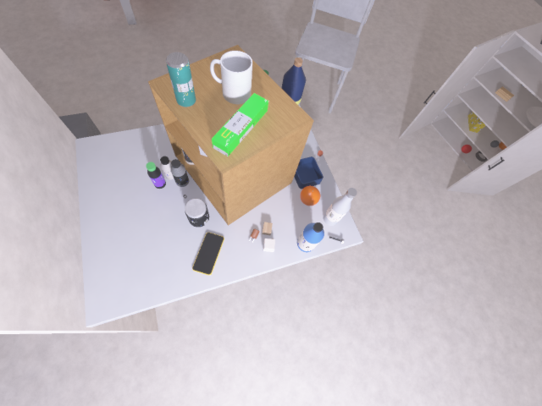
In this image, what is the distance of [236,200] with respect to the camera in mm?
884

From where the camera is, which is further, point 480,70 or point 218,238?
point 480,70

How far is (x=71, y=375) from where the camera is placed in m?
1.462

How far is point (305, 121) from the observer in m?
0.790

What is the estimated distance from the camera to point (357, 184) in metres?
2.151

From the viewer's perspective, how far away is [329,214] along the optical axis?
1014mm

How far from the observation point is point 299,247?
100.9 cm

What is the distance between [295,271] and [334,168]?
2.907ft

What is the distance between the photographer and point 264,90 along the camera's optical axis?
2.706ft

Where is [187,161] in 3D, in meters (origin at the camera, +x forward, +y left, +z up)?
(1.091, 0.330, 0.166)

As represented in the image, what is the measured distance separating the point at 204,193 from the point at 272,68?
197.8 centimetres

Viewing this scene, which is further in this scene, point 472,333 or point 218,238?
point 472,333

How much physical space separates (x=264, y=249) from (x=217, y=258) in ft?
0.553

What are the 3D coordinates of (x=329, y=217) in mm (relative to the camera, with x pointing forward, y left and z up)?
(1025, -215, -55)

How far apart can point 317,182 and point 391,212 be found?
3.985 feet

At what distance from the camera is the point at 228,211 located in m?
0.917
